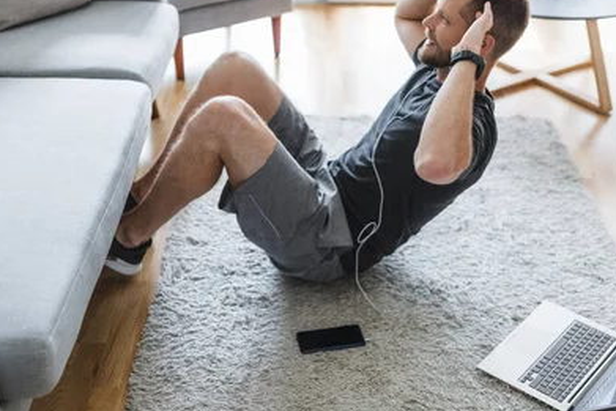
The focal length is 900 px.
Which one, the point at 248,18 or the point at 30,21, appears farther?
the point at 248,18

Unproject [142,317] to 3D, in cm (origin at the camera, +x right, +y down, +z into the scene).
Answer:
(-43, 29, 233)

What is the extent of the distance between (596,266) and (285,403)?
102 centimetres

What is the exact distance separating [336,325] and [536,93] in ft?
5.48

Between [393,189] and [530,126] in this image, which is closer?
[393,189]

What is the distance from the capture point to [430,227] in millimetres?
2697

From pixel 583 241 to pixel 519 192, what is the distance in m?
0.32

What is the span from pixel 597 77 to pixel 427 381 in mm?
1702

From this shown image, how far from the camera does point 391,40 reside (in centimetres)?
404

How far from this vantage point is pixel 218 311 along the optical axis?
233cm

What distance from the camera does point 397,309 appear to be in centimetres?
235

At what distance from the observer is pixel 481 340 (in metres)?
2.24

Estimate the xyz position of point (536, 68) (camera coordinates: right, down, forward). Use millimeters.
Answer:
(933, -559, 3694)

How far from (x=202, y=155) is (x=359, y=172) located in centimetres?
40

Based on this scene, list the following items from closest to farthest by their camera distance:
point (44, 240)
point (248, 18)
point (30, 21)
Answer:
point (44, 240) < point (30, 21) < point (248, 18)

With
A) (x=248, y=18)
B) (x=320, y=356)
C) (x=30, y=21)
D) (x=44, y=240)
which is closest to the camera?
(x=44, y=240)

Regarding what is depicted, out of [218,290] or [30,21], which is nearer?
[218,290]

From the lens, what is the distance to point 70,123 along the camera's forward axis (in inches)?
90.0

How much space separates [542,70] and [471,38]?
1.66 m

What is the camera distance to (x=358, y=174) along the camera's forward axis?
2279 millimetres

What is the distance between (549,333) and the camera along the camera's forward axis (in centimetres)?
224

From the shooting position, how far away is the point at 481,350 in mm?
2208

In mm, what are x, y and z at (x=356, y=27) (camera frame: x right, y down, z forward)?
(225, -820, 4180)
